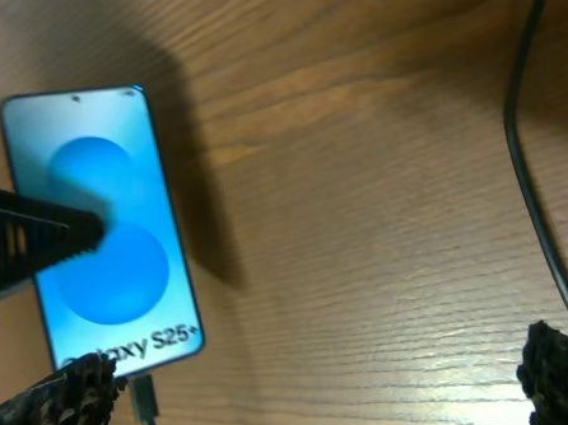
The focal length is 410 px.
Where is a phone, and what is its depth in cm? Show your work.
Location: (116, 293)
Edges: (68, 91), (133, 372)
Size in the image = √((133 - 68)² + (372 - 91)²) = 288 px
Real size ≈ 15.3 cm
Depth = focal length · real size / size in the image = 410 · 15.3 / 288 = 21.8 cm
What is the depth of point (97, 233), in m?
0.212
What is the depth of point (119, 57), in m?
0.295
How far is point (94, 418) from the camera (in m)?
0.089
